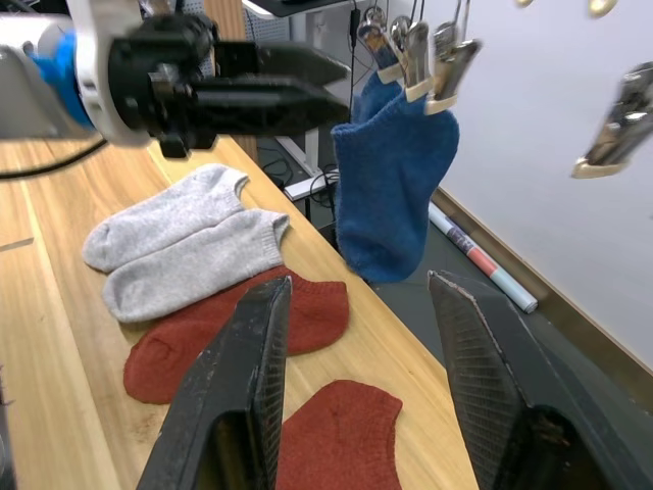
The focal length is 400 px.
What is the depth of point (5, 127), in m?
0.20
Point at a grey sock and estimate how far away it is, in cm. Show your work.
Location: (196, 203)
Opposite edges: (87, 262), (246, 175)
Span in the image = √((246 - 87)² + (262 - 175)²) = 181 px
Actual span ≈ 19.2 cm
Distance from the camera = focal length × actual span / span in the image = 400 × 19.2 / 181 = 42.4 cm
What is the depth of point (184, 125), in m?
0.20
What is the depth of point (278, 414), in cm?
7.7
